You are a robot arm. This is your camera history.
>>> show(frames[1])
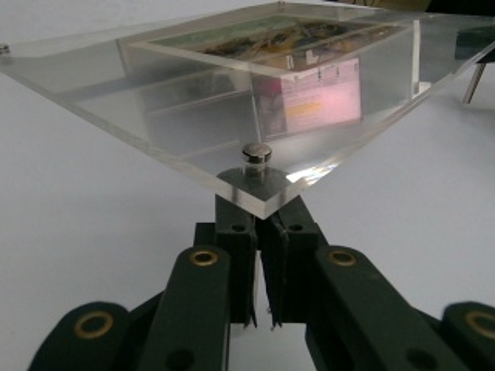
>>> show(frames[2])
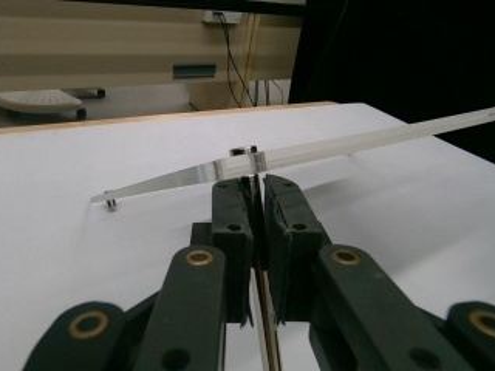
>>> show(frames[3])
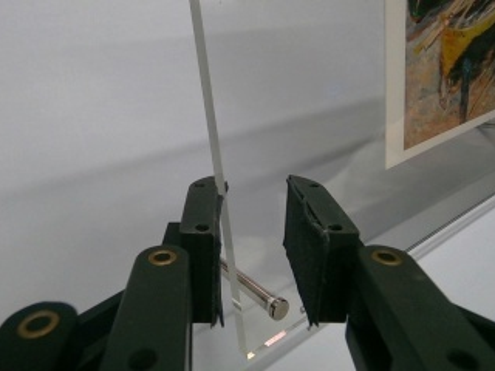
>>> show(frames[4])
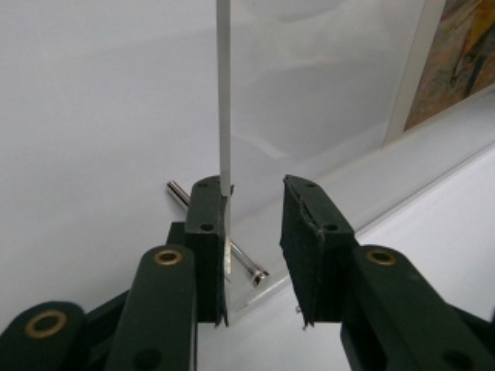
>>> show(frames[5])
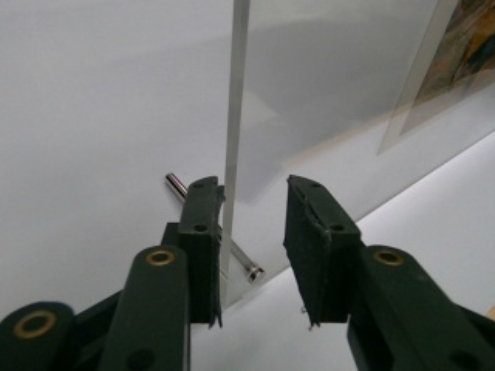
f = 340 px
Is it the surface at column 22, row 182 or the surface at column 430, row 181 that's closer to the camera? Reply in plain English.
In this photo, of the surface at column 22, row 182 and the surface at column 430, row 181, the one closer to the camera is the surface at column 22, row 182.
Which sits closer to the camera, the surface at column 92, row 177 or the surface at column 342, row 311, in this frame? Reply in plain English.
The surface at column 92, row 177 and the surface at column 342, row 311 differ in depth, and the closer of them is the surface at column 342, row 311.
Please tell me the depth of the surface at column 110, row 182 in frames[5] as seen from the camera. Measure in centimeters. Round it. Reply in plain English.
The distance between the lens and the surface at column 110, row 182 in frames[5] is 16 cm.
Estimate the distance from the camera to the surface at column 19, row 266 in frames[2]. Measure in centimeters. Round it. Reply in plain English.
The photo places the surface at column 19, row 266 in frames[2] at a depth of 21 cm.
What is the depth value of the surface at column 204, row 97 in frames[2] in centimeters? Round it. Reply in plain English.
The distance between the lens and the surface at column 204, row 97 in frames[2] is 189 cm.
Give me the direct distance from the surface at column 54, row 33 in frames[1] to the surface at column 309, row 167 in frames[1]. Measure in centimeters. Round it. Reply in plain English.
Going straight from the surface at column 54, row 33 in frames[1] to the surface at column 309, row 167 in frames[1] covers 27 cm.
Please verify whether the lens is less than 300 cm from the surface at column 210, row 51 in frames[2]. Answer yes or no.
yes
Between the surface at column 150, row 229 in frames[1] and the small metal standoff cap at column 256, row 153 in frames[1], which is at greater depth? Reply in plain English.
Looking at the surface at column 150, row 229 in frames[1] and the small metal standoff cap at column 256, row 153 in frames[1], the one further back is the surface at column 150, row 229 in frames[1].
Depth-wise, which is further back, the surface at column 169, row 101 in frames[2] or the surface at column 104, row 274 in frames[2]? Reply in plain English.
Depth comparison of the surface at column 169, row 101 in frames[2] and the surface at column 104, row 274 in frames[2]: the farther is the surface at column 169, row 101 in frames[2].
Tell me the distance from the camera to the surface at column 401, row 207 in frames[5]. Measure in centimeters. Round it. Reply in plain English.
Seen from the camera, the surface at column 401, row 207 in frames[5] lies at a depth of 20 cm.
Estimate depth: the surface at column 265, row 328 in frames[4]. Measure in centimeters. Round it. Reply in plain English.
The depth of the surface at column 265, row 328 in frames[4] is 14 cm.
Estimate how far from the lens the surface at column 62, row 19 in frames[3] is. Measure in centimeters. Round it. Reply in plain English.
From the lens, the surface at column 62, row 19 in frames[3] is about 25 cm away.
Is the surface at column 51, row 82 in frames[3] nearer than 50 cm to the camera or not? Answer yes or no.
yes
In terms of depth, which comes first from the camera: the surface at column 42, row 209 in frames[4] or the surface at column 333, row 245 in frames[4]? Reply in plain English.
For the surface at column 42, row 209 in frames[4] versus the surface at column 333, row 245 in frames[4], closer to the camera is the surface at column 333, row 245 in frames[4].
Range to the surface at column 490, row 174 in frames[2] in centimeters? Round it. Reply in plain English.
The surface at column 490, row 174 in frames[2] appears at a camera distance of 47 cm.
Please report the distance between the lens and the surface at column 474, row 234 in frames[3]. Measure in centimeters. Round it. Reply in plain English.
Measured from the camera, the surface at column 474, row 234 in frames[3] is 24 cm away.
